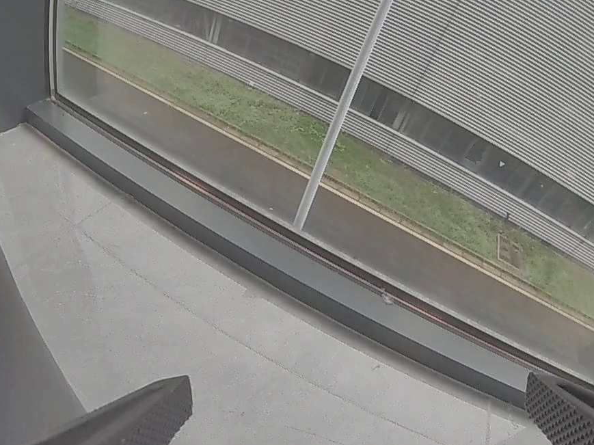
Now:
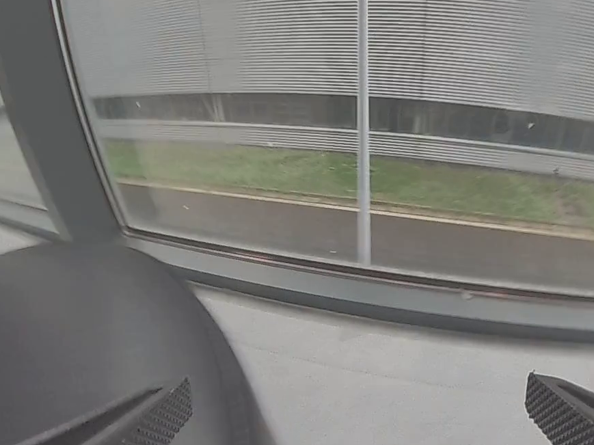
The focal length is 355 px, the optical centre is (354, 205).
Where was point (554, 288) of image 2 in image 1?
[480, 326]
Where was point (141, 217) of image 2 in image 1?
[75, 90]
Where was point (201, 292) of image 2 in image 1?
[100, 189]
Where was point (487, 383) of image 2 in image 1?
[375, 403]
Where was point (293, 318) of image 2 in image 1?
[188, 255]
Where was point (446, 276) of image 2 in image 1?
[372, 271]
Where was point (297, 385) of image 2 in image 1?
[162, 331]
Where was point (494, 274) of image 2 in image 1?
[424, 288]
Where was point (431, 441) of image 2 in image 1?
out of view
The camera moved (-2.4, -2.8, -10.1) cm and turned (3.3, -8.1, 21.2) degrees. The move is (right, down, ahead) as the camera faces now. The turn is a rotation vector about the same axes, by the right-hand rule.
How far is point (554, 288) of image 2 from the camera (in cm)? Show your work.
Match in image 1: (480, 326)
Lens distortion: too large to triangulate
Depth ≈ 67.1 cm
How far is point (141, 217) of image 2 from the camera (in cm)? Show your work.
Match in image 1: (75, 90)
Lens distortion: too large to triangulate
Depth ≈ 85.2 cm
